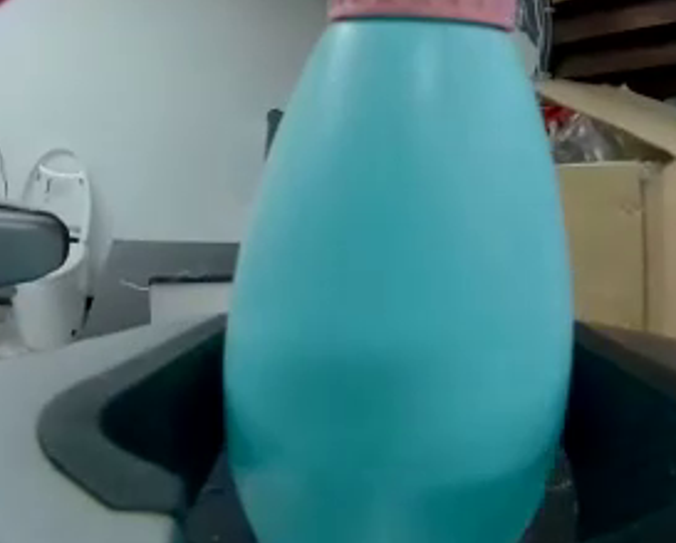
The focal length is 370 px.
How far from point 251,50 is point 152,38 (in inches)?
26.75

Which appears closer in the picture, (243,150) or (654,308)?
(654,308)

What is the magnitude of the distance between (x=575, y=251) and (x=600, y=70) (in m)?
2.166

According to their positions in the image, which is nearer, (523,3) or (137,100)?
(523,3)

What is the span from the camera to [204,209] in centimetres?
250.3

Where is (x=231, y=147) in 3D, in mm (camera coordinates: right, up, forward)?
(-750, 811, 2455)

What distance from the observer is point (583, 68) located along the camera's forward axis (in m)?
1.758

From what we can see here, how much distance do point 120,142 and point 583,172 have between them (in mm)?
2531

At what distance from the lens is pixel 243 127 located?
8.022ft

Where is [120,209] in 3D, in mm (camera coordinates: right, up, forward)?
(-1393, 319, 2266)

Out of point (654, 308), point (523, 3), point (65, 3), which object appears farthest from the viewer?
point (65, 3)

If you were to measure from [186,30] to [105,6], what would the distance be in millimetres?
560

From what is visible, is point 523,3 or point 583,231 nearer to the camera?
point 583,231

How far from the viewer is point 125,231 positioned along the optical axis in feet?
7.611

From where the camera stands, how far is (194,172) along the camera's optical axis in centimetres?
239.8

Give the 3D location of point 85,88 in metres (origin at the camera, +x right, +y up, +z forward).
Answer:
(-1.609, 0.999, 1.938)

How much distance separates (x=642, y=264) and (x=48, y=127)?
274.5 centimetres

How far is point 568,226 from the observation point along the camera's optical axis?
0.356 metres

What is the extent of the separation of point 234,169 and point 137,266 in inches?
74.19

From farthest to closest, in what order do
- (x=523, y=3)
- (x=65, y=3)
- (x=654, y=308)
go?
(x=65, y=3)
(x=523, y=3)
(x=654, y=308)

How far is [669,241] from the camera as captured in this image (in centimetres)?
28.0

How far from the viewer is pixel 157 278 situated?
732mm

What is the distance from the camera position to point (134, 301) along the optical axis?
2.033 ft
